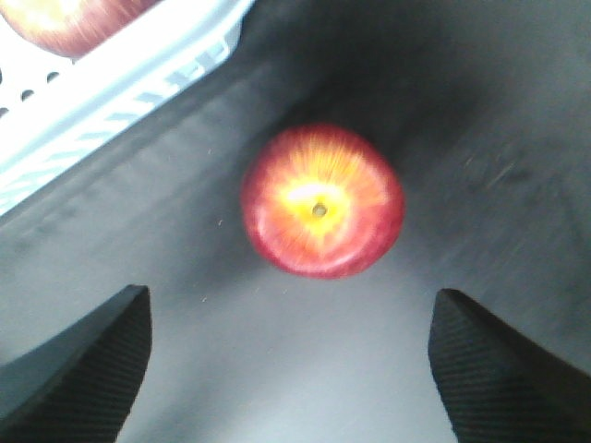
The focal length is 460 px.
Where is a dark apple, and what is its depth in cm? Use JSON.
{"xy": [323, 197], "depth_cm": 20.7}
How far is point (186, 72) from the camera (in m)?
0.228
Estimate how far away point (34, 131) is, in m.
0.120
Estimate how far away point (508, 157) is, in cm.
27.6
